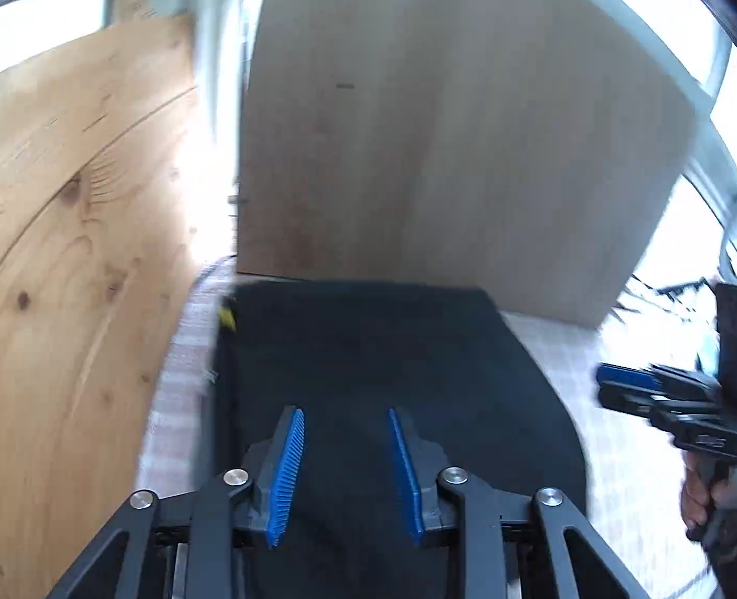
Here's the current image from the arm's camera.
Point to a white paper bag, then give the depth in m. I don't see the white paper bag anywhere in the frame.
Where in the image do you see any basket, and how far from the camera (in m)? The camera can't see the basket from here.
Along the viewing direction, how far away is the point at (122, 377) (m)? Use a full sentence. The range from the camera to the point at (122, 377) is 0.178 m.
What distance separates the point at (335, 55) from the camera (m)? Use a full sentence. Relative to the camera, the point at (335, 55) sits at a depth of 0.195 m.
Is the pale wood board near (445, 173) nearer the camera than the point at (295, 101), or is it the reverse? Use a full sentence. Weighing the pale wood board near (445, 173) against the point at (295, 101) for camera distance, the nearer is the point at (295, 101).
